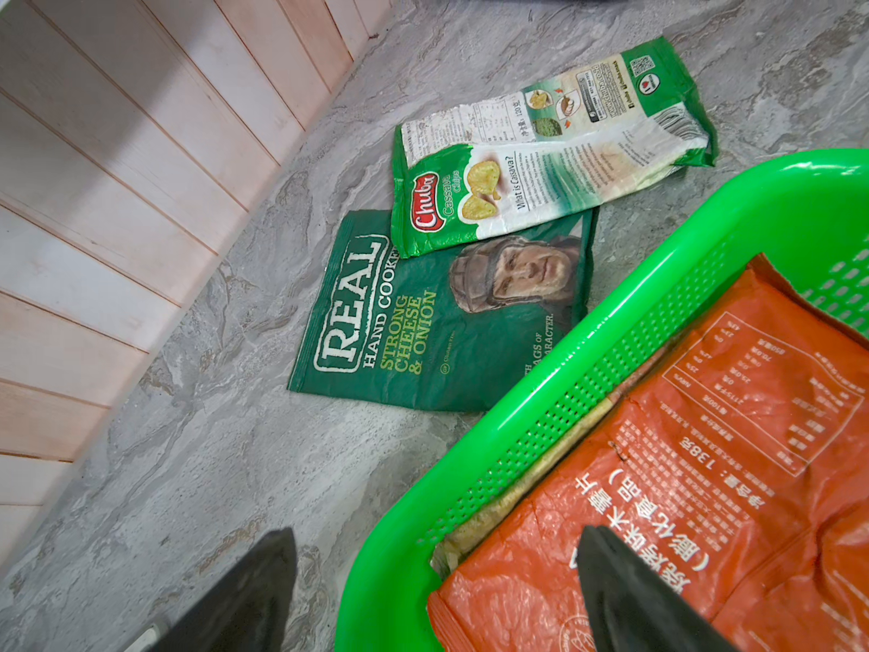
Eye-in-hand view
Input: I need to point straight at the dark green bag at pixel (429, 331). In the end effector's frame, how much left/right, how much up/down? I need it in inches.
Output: left by 0.2, then down by 2.2
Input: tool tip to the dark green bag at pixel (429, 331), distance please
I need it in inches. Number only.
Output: 9.0
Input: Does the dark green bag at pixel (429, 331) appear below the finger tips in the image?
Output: no
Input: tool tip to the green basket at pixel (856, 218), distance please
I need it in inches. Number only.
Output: 10.6
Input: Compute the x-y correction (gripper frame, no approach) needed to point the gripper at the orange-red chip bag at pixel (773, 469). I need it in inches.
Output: right by 6.8, then down by 2.1
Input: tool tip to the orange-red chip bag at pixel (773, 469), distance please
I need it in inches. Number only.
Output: 7.7
